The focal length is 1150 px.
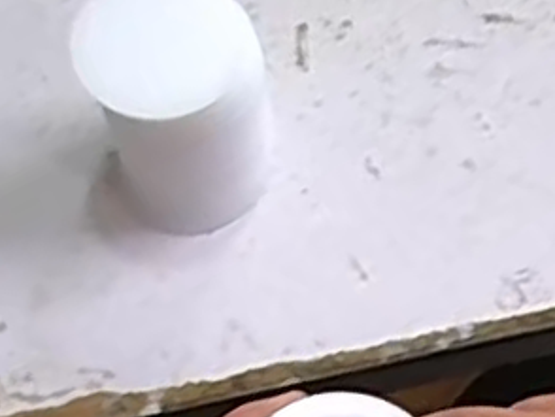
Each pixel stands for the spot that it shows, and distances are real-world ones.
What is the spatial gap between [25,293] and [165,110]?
10.4cm

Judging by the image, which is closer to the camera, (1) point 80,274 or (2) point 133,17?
(2) point 133,17

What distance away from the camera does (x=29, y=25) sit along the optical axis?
498 mm

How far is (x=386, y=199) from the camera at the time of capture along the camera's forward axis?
460 mm

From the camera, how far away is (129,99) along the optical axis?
1.262 ft

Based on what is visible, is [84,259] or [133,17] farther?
[84,259]

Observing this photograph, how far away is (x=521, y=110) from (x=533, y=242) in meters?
0.061

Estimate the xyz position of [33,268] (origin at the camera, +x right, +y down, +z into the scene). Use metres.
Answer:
(-0.095, 0.024, 0.446)

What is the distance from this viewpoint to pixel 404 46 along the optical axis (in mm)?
494

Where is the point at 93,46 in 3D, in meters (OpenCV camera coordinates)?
(-0.062, -0.054, 0.390)

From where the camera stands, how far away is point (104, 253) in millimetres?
449

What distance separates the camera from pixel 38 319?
0.436m

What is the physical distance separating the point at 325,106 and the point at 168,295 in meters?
0.105

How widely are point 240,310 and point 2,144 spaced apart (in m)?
0.122

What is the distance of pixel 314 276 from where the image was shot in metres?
0.444

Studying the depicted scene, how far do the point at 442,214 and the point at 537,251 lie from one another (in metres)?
0.039

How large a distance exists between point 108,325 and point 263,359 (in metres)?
0.061

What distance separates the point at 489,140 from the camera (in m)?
0.472

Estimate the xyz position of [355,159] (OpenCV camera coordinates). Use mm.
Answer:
(31, -19, 467)

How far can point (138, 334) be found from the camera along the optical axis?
0.433m
